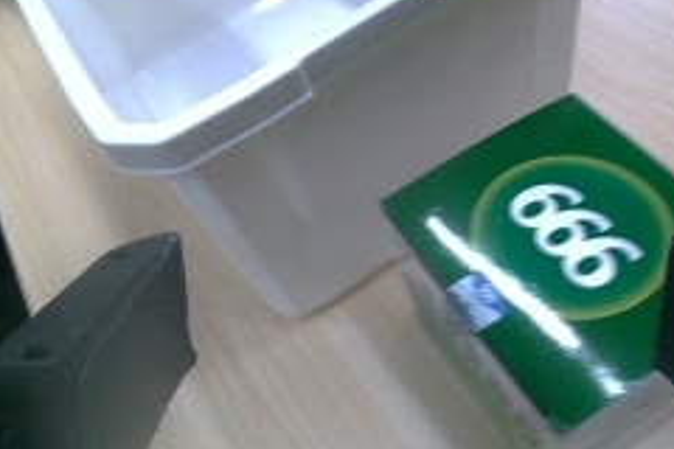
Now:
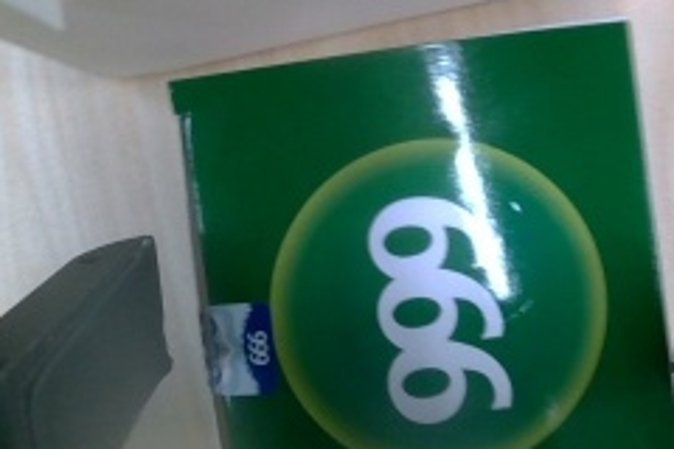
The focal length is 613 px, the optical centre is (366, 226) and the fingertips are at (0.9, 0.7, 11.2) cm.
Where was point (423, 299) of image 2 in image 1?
[560, 229]
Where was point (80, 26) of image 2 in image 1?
[312, 228]
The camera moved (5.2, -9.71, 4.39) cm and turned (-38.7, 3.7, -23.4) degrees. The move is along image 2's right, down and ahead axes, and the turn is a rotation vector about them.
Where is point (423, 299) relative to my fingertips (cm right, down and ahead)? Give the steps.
Same point in image 1: (560, 229)
Lens distortion: small
With the camera's turn undone = (560, 229) rotated by (38.7, -3.7, 23.4) degrees = (629, -142)
Shift in y = -142 - 299 = -441 px
Pixels from centre = -142 - 226 = -368 px
Depth = (focal length · move down - pixels from centre · move ahead) / shift = (613 · (-9.71) - (-368) · 4.39) / (-441) = (-5952.23 - (-1615.52)) / (-441) = -4336.71 / (-441) = 9.8 cm
Right of the camera = (x - centre x) · depth / focal length = (423 - 366) · 9.8 / 613 = 0.9 cm
Down from the camera = (y - centre y) · depth / focal length = (299 - 226) · 9.8 / 613 = 1.2 cm
Offset = (right, down, depth) - fingertips = (0.9, 1.2, 9.8) - (0.9, 0.7, 11.2) = (0.0, 0.5, -1.4) cm
Between the fingers? yes
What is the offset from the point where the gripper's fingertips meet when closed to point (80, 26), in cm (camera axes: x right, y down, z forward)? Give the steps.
Same point in image 1: (312, 228)
Lens distortion: small
With the camera's turn undone = (312, 228) rotated by (38.7, -3.7, 23.4) degrees = (359, -292)
Shift in y = -292 - 26 = -318 px
Pixels from centre = -292 - 226 = -518 px
Depth = (focal length · move down - pixels from centre · move ahead) / shift = (613 · (-9.71) - (-518) · 4.39) / (-318) = (-5952.23 - (-2274.02)) / (-318) = -3678.21 / (-318) = 11.6 cm
Right of the camera = (x - centre x) · depth / focal length = (80 - 366) · 11.6 / 613 = -5.4 cm
Down from the camera = (y - centre y) · depth / focal length = (26 - 226) · 11.6 / 613 = -3.8 cm
Offset = (right, down, depth) - fingertips = (-5.4, -3.8, 11.6) - (0.9, 0.7, 11.2) = (-6.3, -4.5, 0.4) cm
Between the fingers? no
